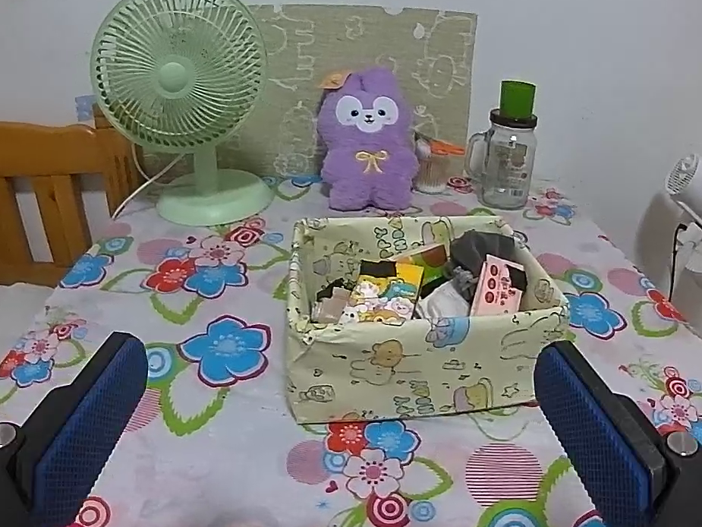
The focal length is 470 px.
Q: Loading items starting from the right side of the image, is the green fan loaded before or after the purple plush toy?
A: After.
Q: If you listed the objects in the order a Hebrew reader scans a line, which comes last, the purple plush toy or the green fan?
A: The green fan.
